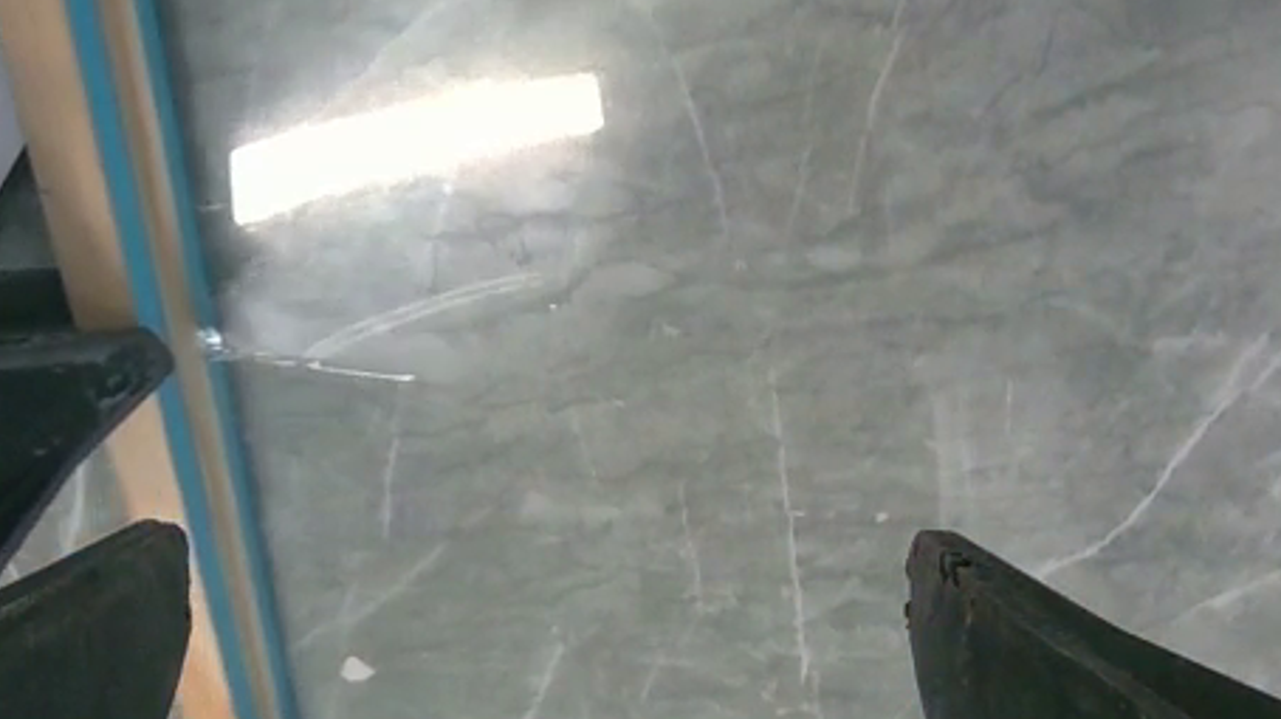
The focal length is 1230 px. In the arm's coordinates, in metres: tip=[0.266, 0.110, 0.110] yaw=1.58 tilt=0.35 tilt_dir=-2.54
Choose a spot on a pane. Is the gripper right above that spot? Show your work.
Pane: at (952, 204)
Going straight down, the gripper lands at: (667, 203)
Error right in the image ≈ 0.052 m
Error up in the image ≈ 0.005 m
Image right, in the arm's axes = (cos(yaw), sin(yaw)) = (cos(1.58), sin(1.58)) = (-0.009, 1.000)
Image up, in the arm's axes = (-sin(yaw), cos(yaw)) = (-1.000, -0.009)
Move = error right × image right + error up × image up = 0.052 × (-0.009, 1.000) + 0.005 × (-1.000, -0.009) = (-0.005, 0.052) m
Goal = tip + move = (0.266, 0.110) + (-0.005, 0.052) = (0.261, 0.162) m
Length of the move = √((-0.005)² + 0.052²) = 0.052 m
Lined up (within 0.02 m)? 0.052 ≥ 0.02, so no
